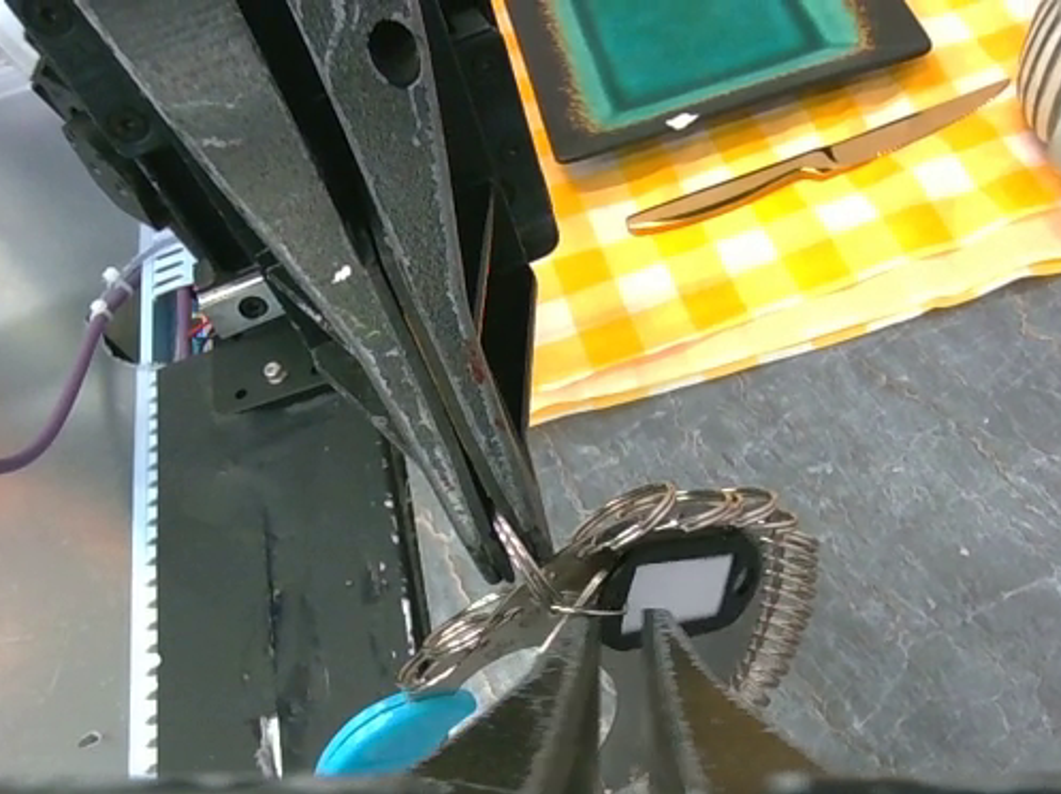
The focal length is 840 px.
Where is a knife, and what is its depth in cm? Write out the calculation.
Position in the image: (814, 165)
Endpoints: (631, 231), (985, 103)
Size in the image = √((985 − 631)² + (231 − 103)²) = 376 px
Physical size ≈ 19.6 cm
Depth = focal length × physical size ÷ size in the image = 840 × 19.6 ÷ 376 = 43.8 cm
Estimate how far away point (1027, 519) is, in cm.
33.3
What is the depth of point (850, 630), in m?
0.324
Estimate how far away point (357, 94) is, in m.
0.125
